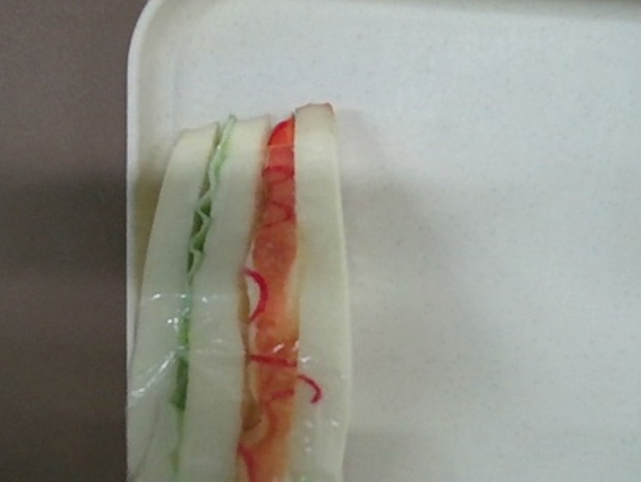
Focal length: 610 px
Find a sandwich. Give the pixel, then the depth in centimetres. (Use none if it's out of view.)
(240, 356), 12.8 cm
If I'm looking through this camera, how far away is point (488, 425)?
20.0 cm
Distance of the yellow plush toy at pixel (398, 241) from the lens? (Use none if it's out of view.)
none
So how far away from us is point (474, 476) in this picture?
20.2 cm
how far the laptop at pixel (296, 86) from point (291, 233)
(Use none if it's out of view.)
none
